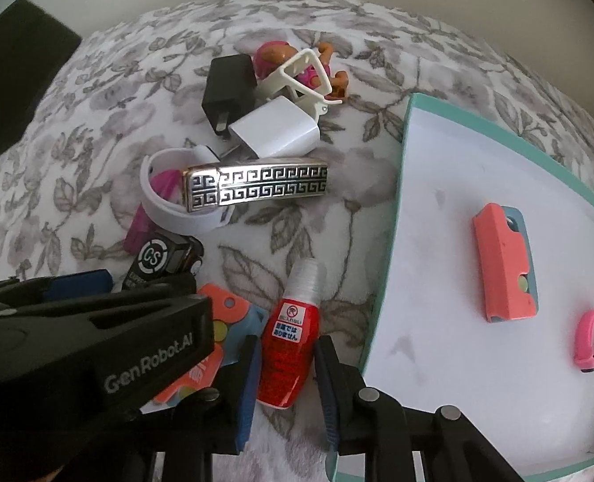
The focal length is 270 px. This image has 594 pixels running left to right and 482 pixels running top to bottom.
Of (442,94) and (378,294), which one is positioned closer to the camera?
(378,294)

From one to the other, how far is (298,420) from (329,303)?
65 mm

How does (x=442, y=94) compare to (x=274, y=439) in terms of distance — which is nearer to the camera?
(x=274, y=439)

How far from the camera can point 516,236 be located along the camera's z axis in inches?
4.84

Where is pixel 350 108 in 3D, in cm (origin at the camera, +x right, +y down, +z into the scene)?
(4.1, -10.2, 18.7)

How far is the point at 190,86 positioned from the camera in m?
0.211

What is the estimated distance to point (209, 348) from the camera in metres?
0.081

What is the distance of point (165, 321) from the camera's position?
62 mm

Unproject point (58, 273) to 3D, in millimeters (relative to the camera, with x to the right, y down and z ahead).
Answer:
(-189, 20, 154)

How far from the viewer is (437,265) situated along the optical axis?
14.1 centimetres

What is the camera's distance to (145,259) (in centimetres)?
12.6

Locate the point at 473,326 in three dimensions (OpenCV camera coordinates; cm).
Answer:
(10.3, 4.6, 12.7)

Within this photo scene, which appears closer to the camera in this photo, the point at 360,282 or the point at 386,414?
the point at 386,414

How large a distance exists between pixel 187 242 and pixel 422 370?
14.4 centimetres

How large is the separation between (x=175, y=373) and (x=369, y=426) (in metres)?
0.056

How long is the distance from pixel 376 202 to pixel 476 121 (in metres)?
0.102

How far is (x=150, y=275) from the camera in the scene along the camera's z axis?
0.123 meters

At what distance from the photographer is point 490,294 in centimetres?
12.2

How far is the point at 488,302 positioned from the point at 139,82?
35.7 cm

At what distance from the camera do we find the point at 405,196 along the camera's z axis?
15.6 centimetres

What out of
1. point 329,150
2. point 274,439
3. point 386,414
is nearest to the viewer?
point 386,414

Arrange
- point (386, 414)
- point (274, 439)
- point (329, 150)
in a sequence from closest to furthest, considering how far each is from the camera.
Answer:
point (386, 414) → point (274, 439) → point (329, 150)

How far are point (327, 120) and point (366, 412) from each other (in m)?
0.180
